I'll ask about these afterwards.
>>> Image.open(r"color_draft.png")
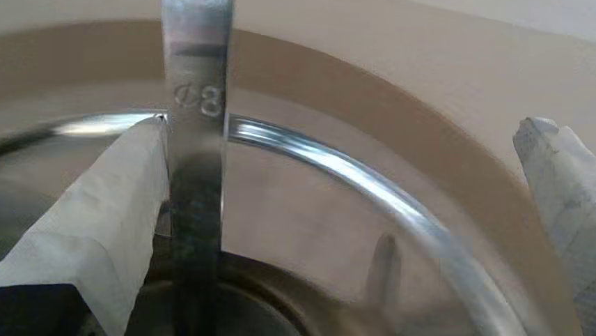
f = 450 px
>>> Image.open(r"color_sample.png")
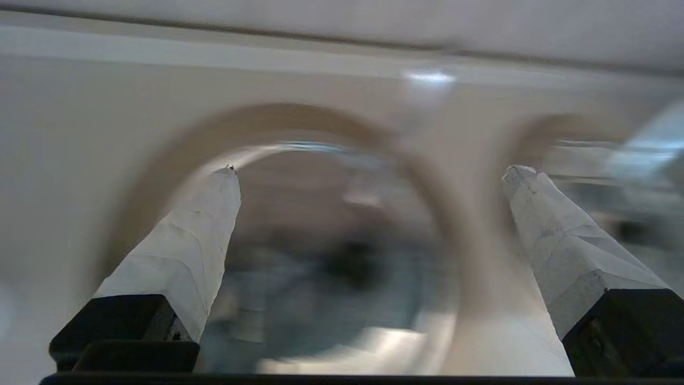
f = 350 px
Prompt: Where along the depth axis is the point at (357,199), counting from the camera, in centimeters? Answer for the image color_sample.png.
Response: 32.7 cm.

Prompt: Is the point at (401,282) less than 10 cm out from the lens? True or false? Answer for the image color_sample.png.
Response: False.

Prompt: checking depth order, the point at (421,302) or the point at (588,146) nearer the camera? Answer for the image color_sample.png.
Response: The point at (421,302).

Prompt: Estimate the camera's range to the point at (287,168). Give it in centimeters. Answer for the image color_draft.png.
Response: 16.0 cm.

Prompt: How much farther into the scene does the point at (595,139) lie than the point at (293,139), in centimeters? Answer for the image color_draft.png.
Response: 4.5 cm.

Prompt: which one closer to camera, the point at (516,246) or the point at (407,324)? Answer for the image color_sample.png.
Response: The point at (407,324).

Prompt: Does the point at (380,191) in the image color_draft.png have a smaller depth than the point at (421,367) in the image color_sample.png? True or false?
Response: True.

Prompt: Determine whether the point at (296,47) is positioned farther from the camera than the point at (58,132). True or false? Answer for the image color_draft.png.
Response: True.

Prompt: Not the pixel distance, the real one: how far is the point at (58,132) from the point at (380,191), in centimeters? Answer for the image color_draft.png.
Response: 11.0 cm.

